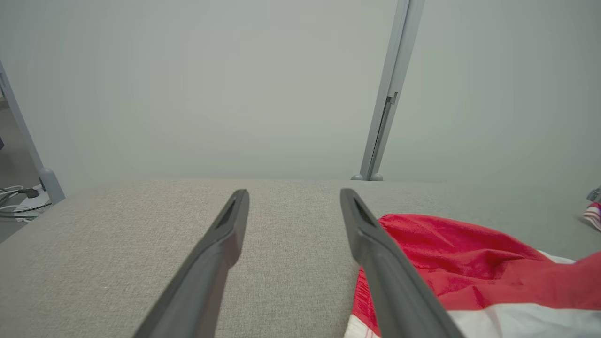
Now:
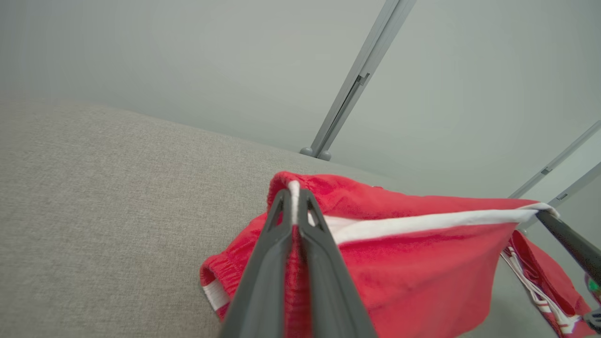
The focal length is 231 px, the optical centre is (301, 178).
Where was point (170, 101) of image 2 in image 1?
[232, 164]
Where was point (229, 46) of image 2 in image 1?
[269, 108]
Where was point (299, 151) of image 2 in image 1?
[350, 178]
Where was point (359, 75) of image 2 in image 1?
[388, 96]
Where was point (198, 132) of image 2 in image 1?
[260, 181]
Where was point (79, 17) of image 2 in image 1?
[159, 120]
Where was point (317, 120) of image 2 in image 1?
[359, 147]
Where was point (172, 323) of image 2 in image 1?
[268, 328]
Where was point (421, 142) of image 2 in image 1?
[475, 139]
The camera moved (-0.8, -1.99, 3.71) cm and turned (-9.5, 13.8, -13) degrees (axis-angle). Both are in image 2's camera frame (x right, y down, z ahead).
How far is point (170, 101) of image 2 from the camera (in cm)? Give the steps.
Same point in image 1: (232, 164)
Lens distortion: small
With the camera's turn undone = (232, 164) rotated by (9.5, -13.8, 13) degrees = (173, 97)
Disparity in y = 97 - 101 = -4 px, too small to triangulate
Depth: about 57.7 cm
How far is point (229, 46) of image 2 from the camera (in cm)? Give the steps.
Same point in image 1: (269, 108)
Lens distortion: small
With the camera's turn undone = (269, 108) rotated by (9.5, -13.8, 13) degrees = (229, 45)
Disparity in y = 45 - 46 = -1 px, too small to triangulate
Depth: about 52.7 cm
